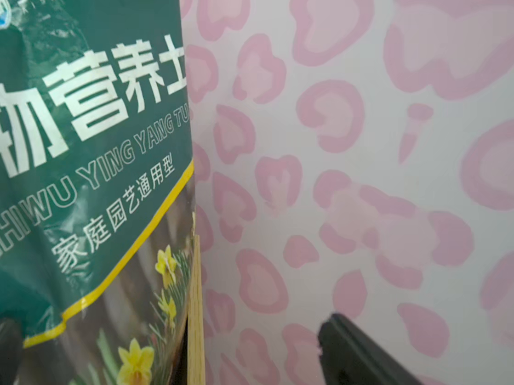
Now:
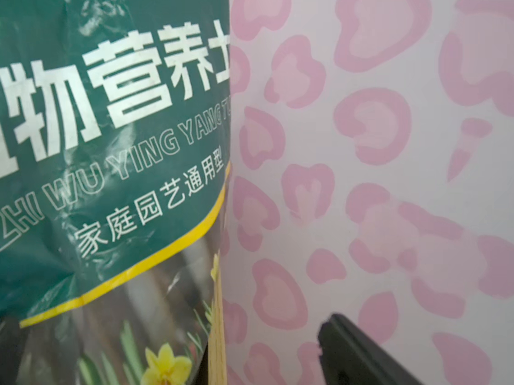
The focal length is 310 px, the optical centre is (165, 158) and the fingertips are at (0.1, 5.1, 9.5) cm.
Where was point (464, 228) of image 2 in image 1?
[416, 205]
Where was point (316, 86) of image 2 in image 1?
[279, 81]
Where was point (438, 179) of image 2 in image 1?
[391, 162]
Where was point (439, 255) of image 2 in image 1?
[397, 232]
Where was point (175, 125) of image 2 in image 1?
[132, 136]
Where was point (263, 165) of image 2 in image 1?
[237, 159]
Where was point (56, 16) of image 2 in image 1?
[13, 45]
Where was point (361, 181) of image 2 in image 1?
[325, 169]
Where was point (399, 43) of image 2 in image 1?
[348, 37]
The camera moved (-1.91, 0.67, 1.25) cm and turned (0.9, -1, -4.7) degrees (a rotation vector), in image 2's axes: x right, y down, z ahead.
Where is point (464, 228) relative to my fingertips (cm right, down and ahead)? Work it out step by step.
Same point in image 1: (416, 205)
Lens distortion: small
With the camera's turn undone = (416, 205) rotated by (-0.9, 1, 4.7) degrees = (421, 232)
Parallax in x = 421 − 464 = -43 px
Pixels from centre = 421 − 165 = 256 px
Depth = (focal length × move right − pixels from centre × move ahead) ÷ parallax = (310 × (-1.91) − 256 × 1.25) ÷ (-43) = (-592.1 − 320) ÷ (-43) = -912.1 ÷ (-43) = 21.2 cm
Right of the camera ≈ 20.5 cm
Down from the camera ≈ 4.4 cm
From the fingertips = (right, down, depth) − fingertips = (20.5, 4.4, 21.2) − (0.1, 5.1, 9.5) = (20.4, -0.7, 11.7) cm
Between the fingers? no
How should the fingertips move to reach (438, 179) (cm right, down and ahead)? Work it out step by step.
Same point in image 1: (391, 162)
Lens distortion: small
With the camera's turn undone = (391, 162) rotated by (-0.9, 1, 4.7) degrees = (398, 186)
Parallax in x = 398 − 438 = -40 px
Pixels from centre = 398 − 165 = 233 px
Depth = (focal length × move right − pixels from centre × move ahead) ÷ parallax = (310 × (-1.91) − 233 × 1.25) ÷ (-40) = (-592.1 − 291.25) ÷ (-40) = -883.35 ÷ (-40) = 22.1 cm
Right of the camera ≈ 19.6 cm
Down from the camera ≈ 1.4 cm
From the fingertips = (right, down, depth) − fingertips = (19.6, 1.4, 22.1) − (0.1, 5.1, 9.5) = (19.5, -3.7, 12.6) cm
Between the fingers? no
